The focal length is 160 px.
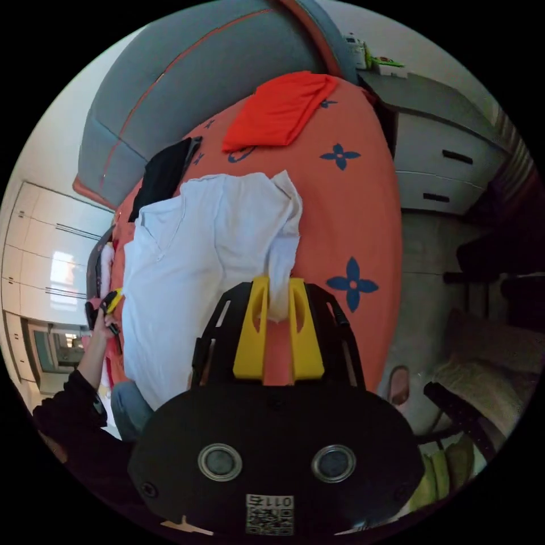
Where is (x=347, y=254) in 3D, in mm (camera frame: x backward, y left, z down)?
(-173, -86, -27)

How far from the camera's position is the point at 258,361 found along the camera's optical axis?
0.06 metres

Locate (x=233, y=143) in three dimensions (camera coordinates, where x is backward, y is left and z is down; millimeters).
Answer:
(-281, 91, -303)

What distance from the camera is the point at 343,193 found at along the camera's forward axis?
184mm

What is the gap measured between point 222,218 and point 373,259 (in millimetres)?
242

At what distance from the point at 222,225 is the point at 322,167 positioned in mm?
185

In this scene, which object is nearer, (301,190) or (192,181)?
(301,190)

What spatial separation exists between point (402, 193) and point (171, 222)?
0.89 metres

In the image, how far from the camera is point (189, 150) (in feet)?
1.27

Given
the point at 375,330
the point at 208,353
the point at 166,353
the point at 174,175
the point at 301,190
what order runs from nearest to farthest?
the point at 208,353
the point at 375,330
the point at 301,190
the point at 166,353
the point at 174,175

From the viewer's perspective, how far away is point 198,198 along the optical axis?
12.37 inches

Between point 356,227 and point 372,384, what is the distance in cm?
19.5

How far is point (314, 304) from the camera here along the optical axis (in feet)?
0.30

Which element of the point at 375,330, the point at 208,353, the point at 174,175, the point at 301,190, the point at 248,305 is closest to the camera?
the point at 208,353

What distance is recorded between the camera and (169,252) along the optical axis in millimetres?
345

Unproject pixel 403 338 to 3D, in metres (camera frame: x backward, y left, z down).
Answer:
(-0.622, -0.665, 0.308)

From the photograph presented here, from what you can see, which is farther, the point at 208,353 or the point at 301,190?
the point at 301,190

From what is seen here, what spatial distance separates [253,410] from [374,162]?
295 millimetres

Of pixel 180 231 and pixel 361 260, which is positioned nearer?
pixel 361 260

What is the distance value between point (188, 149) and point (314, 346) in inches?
24.98

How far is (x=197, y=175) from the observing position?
1.201 ft

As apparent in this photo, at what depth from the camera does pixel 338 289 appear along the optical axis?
6.72 inches

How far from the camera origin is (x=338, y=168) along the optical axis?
0.19m
